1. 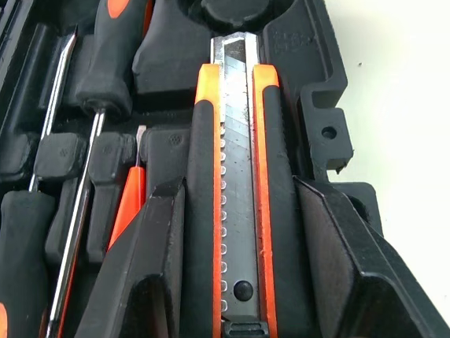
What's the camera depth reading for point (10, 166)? 4.8 inches
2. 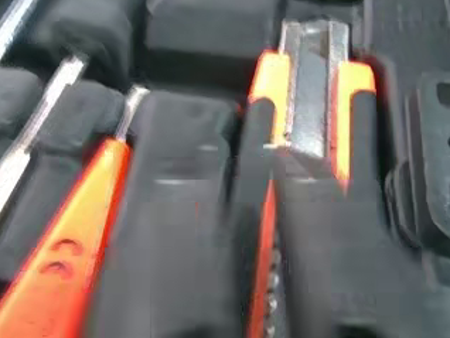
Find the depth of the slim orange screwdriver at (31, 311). 3.9 inches
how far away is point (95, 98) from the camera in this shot 5.1 inches
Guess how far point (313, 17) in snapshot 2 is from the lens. 6.1 inches
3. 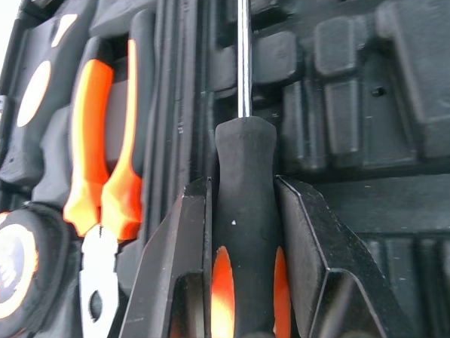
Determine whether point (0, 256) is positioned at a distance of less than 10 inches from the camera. Yes
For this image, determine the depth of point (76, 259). 5.0 inches
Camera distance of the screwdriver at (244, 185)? 3.5 inches
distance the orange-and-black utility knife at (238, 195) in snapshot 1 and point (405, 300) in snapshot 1 2.0 inches
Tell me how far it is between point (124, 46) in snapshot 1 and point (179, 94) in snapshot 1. 1.4 inches
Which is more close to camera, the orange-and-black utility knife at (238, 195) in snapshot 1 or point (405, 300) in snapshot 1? Point (405, 300) in snapshot 1
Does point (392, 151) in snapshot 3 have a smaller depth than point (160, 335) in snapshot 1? No
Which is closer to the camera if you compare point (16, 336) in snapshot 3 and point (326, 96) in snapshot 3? Point (326, 96) in snapshot 3
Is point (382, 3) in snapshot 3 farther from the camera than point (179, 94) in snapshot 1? No
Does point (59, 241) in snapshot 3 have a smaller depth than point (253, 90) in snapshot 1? No
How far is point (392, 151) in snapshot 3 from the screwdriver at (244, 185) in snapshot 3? 1.8 inches
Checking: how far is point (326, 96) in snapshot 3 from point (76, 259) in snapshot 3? 4.8 inches
